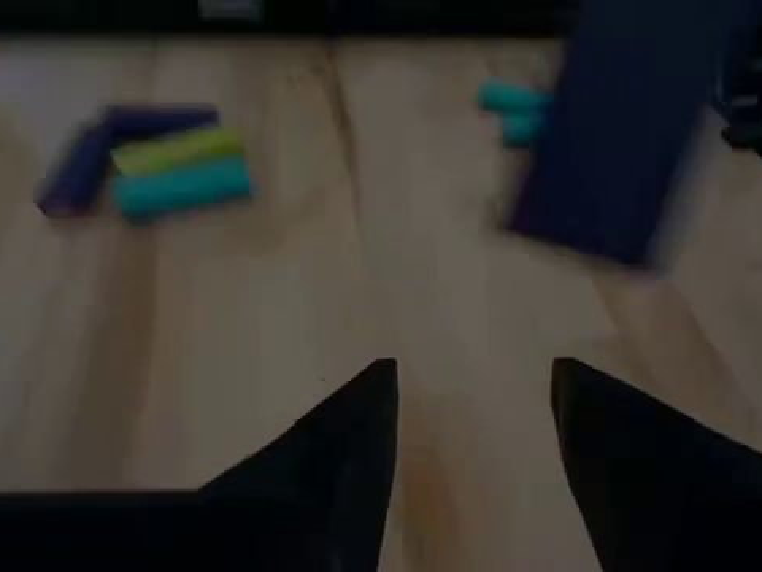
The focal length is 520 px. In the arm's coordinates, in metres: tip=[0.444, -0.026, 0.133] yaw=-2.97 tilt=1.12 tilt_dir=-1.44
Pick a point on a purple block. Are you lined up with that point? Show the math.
Purple block: at (69, 193)
Where the gripper would land, going straight down: (430, 567)
Offset right in the image ≈ -0.216 m
Offset up in the image ≈ 0.188 m
Image right, in the arm's axes = (cos(yaw), sin(yaw)) = (cos(-2.97), sin(-2.97)) = (-0.985, -0.171)
Image up, in the arm's axes = (-sin(yaw), cos(yaw)) = (0.171, -0.985)
Move = offset right × image right + offset up × image up = -0.216 × (-0.985, -0.171) + 0.188 × (0.171, -0.985) = (0.245, -0.148) m
Target = tip + move = (0.444, -0.026) + (0.245, -0.148) = (0.689, -0.174) m
Distance to move = √(0.245² + (-0.148)²) = 0.286 m
Lined up (within 0.02 m)? 0.286 ≥ 0.02, so no
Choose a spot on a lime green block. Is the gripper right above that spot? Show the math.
Lime green block: at (146, 158)
Where the gripper would land, going straight down: (430, 567)
Offset right in the image ≈ -0.179 m
Offset up in the image ≈ 0.218 m
Image right, in the arm's axes = (cos(yaw), sin(yaw)) = (cos(-2.97), sin(-2.97)) = (-0.985, -0.171)
Image up, in the arm's axes = (-sin(yaw), cos(yaw)) = (0.171, -0.985)
Move = offset right × image right + offset up × image up = -0.179 × (-0.985, -0.171) + 0.218 × (0.171, -0.985) = (0.214, -0.184) m
Target = tip + move = (0.444, -0.026) + (0.214, -0.184) = (0.658, -0.210) m
Distance to move = √(0.214² + (-0.184)²) = 0.282 m
Lined up (within 0.02 m)? 0.282 ≥ 0.02, so no
